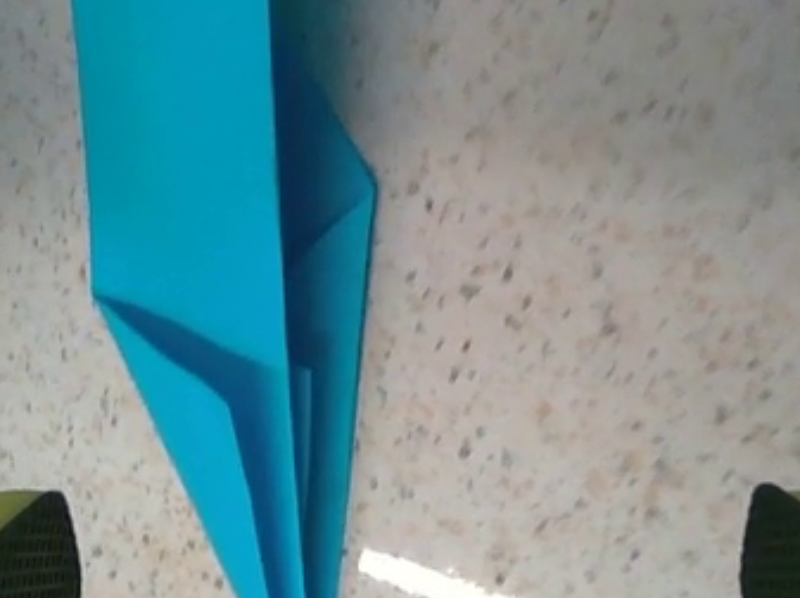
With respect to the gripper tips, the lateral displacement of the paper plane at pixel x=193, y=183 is 5.0 cm to the left.
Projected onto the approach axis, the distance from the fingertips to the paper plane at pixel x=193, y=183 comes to 12.7 cm.
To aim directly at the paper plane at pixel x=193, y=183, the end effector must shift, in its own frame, down.
